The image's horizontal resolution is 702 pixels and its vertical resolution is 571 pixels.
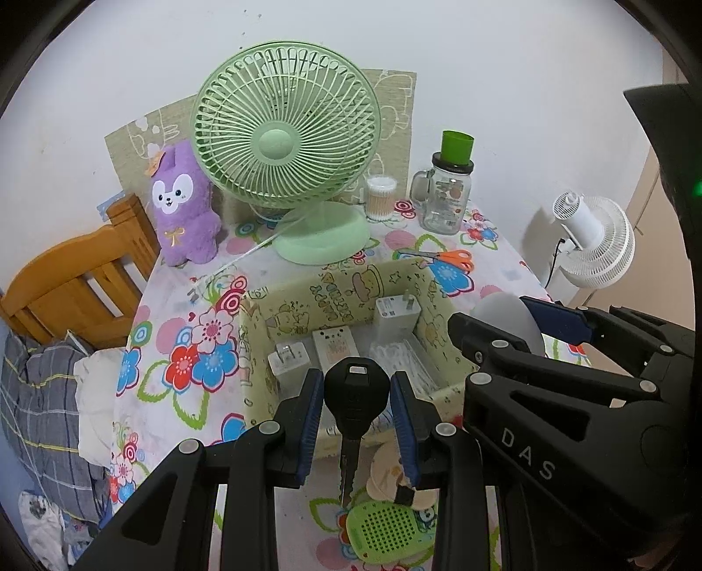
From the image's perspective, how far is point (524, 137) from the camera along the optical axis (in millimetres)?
456

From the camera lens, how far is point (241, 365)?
201 mm

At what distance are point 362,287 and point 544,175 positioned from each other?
68.0 centimetres

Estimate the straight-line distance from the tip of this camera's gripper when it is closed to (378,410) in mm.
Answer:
23

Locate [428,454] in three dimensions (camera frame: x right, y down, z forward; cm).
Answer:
(2.1, 4.2, 6.6)

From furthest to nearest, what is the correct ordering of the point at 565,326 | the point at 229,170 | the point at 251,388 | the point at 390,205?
the point at 390,205 > the point at 229,170 > the point at 251,388 > the point at 565,326

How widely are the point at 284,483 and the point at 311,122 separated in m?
0.273

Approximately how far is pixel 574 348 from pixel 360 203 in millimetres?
485

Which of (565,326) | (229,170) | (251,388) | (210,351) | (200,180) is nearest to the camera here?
(565,326)

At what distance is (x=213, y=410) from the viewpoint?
0.883 ft

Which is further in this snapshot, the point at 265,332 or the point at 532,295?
the point at 532,295

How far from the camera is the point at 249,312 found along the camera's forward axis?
246 mm

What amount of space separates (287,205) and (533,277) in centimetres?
42.0

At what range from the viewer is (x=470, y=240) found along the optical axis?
46.1 centimetres

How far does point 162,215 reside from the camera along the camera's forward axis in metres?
0.354

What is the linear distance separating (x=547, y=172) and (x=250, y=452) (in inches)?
33.55

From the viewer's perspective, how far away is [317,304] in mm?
282

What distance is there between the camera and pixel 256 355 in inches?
9.08

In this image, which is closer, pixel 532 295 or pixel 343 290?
pixel 343 290

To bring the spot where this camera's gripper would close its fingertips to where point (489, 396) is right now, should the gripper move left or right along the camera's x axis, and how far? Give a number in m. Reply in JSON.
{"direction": "right", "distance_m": 0.037}

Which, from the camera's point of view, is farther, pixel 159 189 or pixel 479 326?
pixel 159 189

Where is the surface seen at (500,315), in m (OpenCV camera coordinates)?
(0.079, 0.004, 0.131)

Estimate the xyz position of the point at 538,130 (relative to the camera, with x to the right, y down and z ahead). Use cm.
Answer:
(45.3, -43.5, 43.8)

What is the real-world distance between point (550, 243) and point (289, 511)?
106.2 cm

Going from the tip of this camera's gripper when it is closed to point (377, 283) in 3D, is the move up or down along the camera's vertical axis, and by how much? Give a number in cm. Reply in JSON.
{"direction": "up", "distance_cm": 6.0}

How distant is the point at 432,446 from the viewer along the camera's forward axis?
0.069 m

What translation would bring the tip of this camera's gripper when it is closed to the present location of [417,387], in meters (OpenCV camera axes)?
(0.066, 0.048, 0.133)
